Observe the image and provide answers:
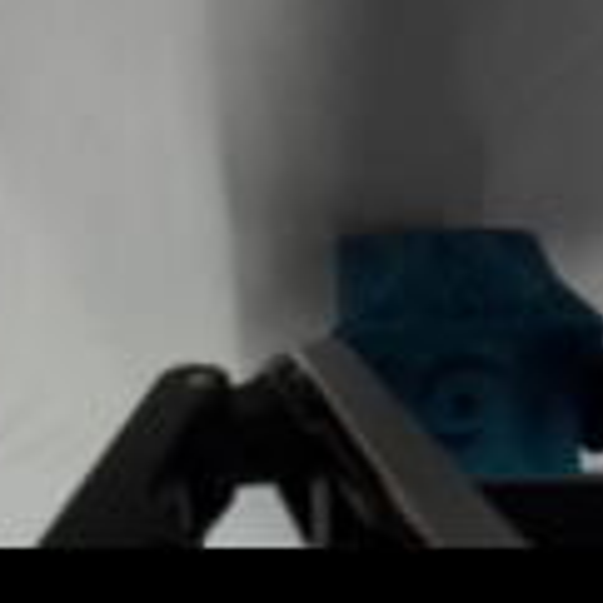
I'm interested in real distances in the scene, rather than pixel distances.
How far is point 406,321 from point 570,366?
0.034m

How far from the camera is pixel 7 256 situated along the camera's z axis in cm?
19.1

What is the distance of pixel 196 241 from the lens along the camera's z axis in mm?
184

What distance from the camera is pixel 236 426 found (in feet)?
0.360

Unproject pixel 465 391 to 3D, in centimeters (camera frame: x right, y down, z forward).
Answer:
(3.3, 1.8, 12.0)

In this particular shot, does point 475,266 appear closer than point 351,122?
Yes

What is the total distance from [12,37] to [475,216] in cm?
13.8

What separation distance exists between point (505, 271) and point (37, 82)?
13.3 centimetres

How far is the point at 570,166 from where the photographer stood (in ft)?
0.544

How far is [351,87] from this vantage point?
0.159 meters

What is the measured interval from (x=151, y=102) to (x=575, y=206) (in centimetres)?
12.5

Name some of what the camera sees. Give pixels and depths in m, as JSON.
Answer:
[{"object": "small teal-blue cube", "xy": [465, 346], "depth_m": 0.117}]

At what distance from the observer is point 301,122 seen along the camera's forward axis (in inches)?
6.47

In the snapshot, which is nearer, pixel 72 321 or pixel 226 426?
pixel 226 426

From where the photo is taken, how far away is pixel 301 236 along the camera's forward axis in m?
0.182

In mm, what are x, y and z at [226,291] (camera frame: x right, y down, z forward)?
(-24, -3, 193)

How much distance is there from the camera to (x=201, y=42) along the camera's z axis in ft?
0.510

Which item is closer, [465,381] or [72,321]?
[465,381]
